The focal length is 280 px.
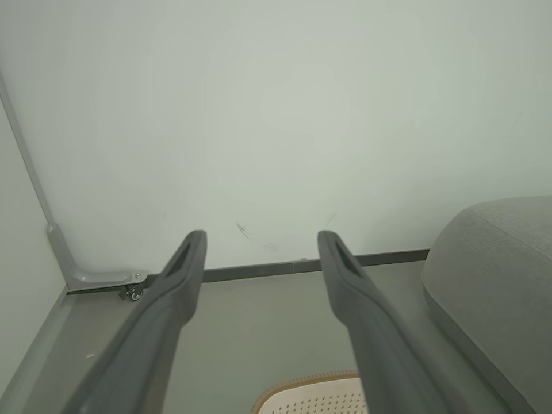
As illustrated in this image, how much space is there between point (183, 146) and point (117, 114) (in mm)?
164

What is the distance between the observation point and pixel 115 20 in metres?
0.564

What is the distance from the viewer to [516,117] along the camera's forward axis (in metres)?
0.819

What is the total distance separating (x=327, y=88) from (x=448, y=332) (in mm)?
669

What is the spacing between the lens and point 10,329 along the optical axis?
50.5cm

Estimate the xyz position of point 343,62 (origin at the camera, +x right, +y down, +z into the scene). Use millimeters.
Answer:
(162, -345, 676)

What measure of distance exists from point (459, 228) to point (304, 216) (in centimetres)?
39.1

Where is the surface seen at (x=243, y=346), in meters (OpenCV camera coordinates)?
(-0.080, 0.345, 0.663)

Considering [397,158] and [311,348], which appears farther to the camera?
[397,158]

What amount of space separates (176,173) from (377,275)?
70.5cm

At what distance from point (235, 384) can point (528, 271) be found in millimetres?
605

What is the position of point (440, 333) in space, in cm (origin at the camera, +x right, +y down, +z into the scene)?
(43.7, 33.5, 71.5)

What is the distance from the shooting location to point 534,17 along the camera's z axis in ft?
2.301

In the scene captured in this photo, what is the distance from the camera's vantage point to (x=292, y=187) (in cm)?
79.0

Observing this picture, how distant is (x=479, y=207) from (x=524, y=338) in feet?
0.897

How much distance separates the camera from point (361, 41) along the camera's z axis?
0.663m

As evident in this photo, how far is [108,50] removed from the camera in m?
0.583

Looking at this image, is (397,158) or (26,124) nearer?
(26,124)

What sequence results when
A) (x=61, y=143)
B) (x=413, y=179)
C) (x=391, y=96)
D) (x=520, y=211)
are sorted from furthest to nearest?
(x=413, y=179) → (x=391, y=96) → (x=61, y=143) → (x=520, y=211)

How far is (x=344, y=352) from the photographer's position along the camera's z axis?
0.658 m

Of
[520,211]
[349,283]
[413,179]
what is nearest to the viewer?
[349,283]

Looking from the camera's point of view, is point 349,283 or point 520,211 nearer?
point 349,283

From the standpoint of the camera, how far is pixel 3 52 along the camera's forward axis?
545 mm
